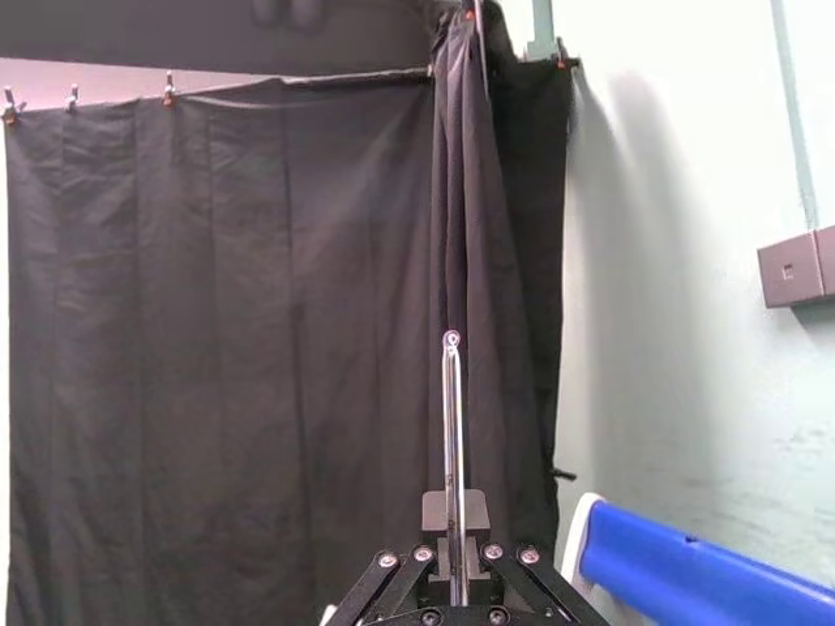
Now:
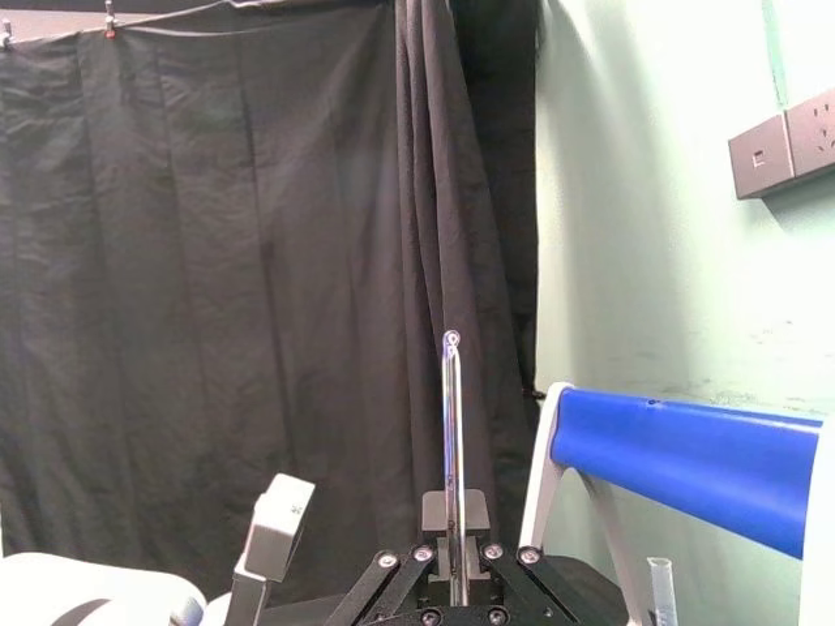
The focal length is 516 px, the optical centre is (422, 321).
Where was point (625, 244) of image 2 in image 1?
[650, 331]
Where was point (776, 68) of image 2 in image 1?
[805, 187]
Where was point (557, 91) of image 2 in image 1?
[586, 176]
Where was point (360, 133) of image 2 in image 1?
[394, 205]
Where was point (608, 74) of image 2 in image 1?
[638, 168]
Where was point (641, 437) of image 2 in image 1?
[678, 574]
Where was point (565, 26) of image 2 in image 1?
[596, 113]
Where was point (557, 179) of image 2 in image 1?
[583, 258]
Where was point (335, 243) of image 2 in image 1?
[363, 309]
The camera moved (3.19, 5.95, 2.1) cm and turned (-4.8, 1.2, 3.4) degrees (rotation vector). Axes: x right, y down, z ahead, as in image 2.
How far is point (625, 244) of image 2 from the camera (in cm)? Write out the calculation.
Match in image 1: (650, 331)
Lens distortion: small
Without the rotation = (650, 331) rotated by (4.8, -1.2, -3.4) degrees = (637, 275)
Disparity in y = 275 - 244 = 31 px
Pixels from centre = 275 - 321 = -46 px
Depth = (focal length * move down - pixels from centre * move ahead) / disparity = (516 * 5.95 - (-46) * 2.1) / 31 = (3070.2 - (-96.6)) / 31 = 3166.8 / 31 = 102.2 cm
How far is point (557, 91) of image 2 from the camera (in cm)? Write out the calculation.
Match in image 1: (586, 176)
Lens distortion: small
Without the rotation = (586, 176) rotated by (4.8, -1.2, -3.4) degrees = (568, 120)
Disparity in y = 120 - 91 = 29 px
Pixels from centre = 120 - 321 = -201 px
Depth = (focal length * move down - pixels from centre * move ahead) / disparity = (516 * 5.95 - (-201) * 2.1) / 29 = (3070.2 - (-422.1)) / 29 = 3492.3 / 29 = 120.4 cm
